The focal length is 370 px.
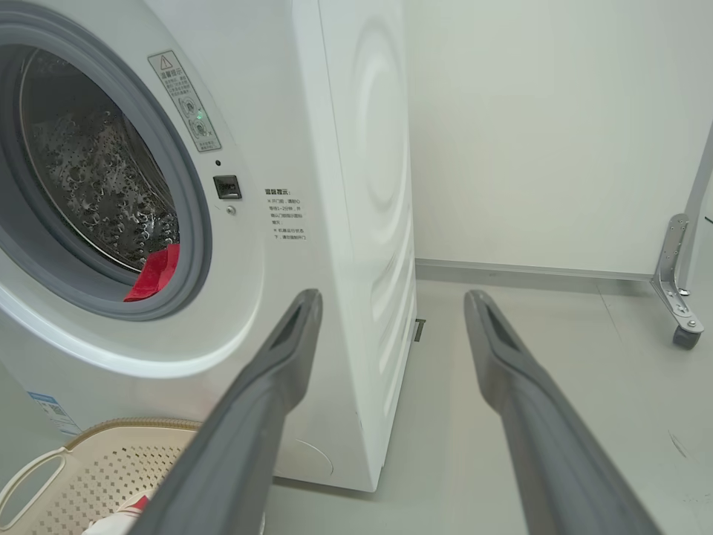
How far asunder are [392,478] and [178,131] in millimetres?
523

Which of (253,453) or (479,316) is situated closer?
(253,453)

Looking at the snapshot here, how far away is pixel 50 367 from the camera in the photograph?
0.52m

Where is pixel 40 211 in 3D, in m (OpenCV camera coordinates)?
(-0.406, -0.072, 0.485)

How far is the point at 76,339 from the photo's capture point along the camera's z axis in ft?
1.63

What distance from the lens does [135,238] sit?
1.735 ft

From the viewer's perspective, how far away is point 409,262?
741 mm

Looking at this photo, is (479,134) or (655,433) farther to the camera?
(479,134)

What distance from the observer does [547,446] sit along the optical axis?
0.217 feet

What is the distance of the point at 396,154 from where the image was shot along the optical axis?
1.866 ft

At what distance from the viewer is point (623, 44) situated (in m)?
0.61

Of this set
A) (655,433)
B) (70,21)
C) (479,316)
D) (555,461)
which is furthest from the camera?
(655,433)

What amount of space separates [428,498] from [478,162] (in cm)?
64.5

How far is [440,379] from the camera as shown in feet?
2.30

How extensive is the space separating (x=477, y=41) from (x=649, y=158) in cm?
40.0

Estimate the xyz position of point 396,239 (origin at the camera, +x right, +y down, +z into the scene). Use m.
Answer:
(0.063, -0.047, 0.585)

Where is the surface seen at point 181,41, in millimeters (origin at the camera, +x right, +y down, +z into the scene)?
(-120, -155, 264)

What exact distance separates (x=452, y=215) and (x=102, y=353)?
28.00 inches

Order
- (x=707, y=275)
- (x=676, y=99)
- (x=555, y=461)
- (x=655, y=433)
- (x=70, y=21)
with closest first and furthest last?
(x=555, y=461) → (x=70, y=21) → (x=655, y=433) → (x=676, y=99) → (x=707, y=275)

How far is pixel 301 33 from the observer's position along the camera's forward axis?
0.819 ft

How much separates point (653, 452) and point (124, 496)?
806mm

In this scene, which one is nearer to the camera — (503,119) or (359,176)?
(359,176)

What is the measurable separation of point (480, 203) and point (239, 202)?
626 millimetres
